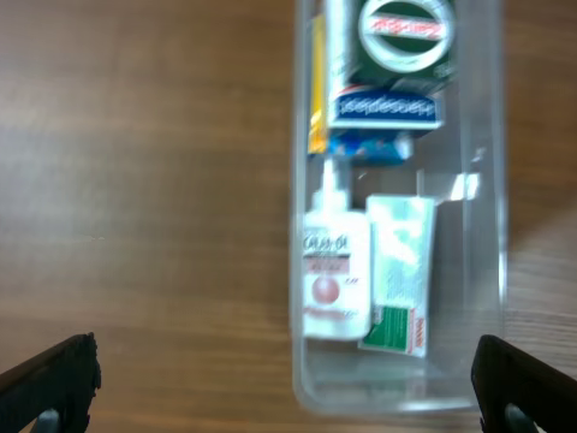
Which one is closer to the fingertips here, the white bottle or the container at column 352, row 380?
The white bottle
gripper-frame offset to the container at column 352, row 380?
Right by 54 mm, then down by 194 mm, then forward by 162 mm
